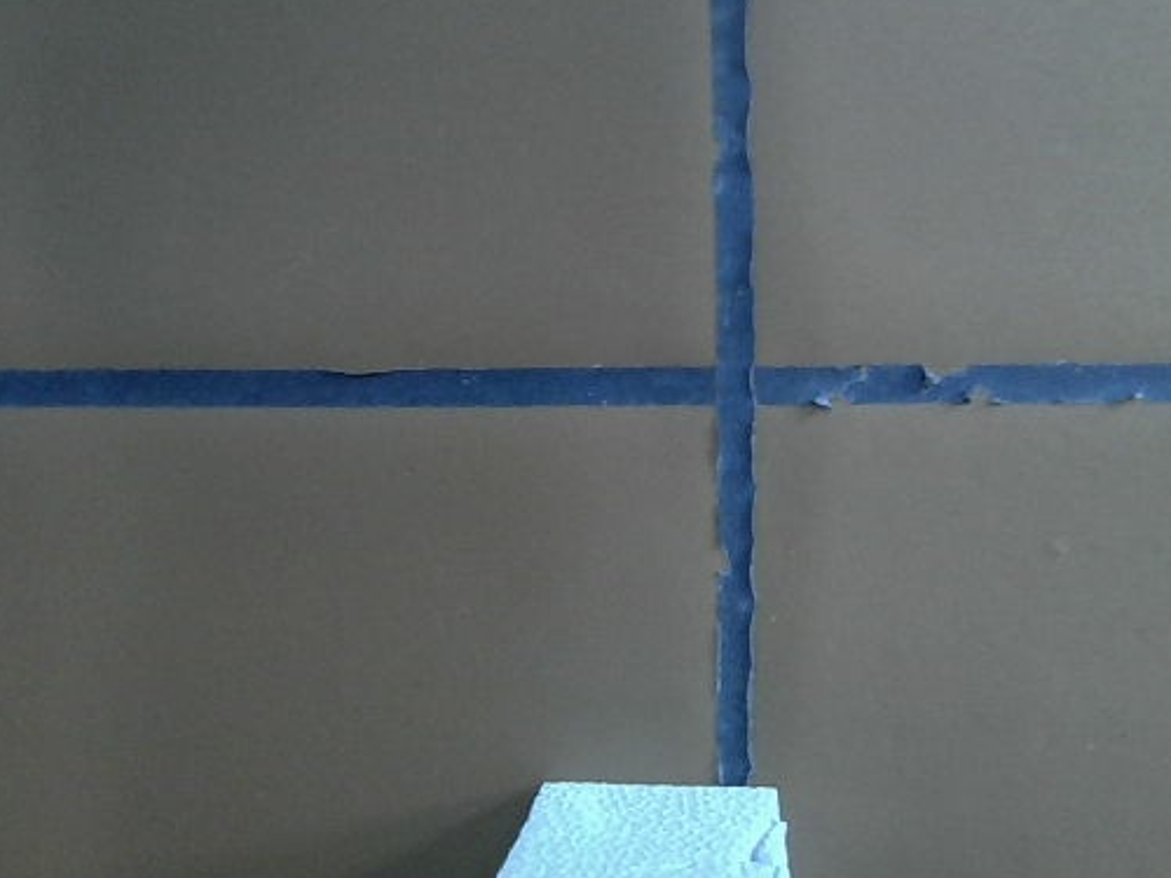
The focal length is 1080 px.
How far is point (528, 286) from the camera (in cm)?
27.5
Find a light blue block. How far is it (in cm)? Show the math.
Location: (619, 874)
Opposite edges: (500, 872), (788, 872)
Apparent span = 788 - 500 = 288 px
Physical span: about 5.9 cm
Depth = focal length * physical span / apparent span = 1080 * 5.9 / 288 = 22.1 cm
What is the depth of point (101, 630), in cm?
27.9
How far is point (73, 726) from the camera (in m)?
0.279
